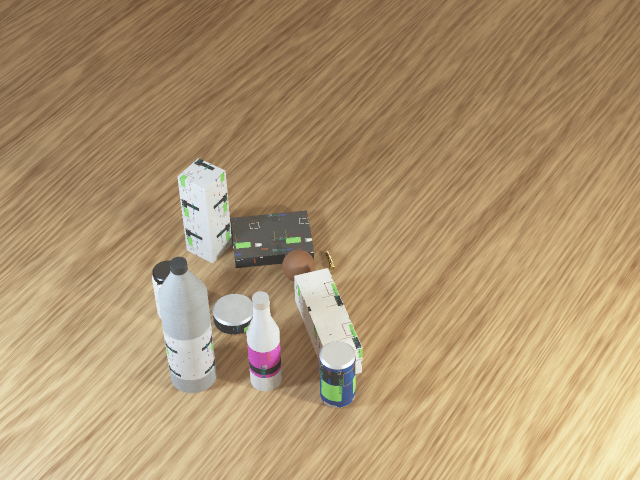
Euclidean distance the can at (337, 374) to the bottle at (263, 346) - 0.14 meters
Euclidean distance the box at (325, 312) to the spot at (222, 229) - 0.32 meters
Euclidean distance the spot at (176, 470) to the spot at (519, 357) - 0.69 meters
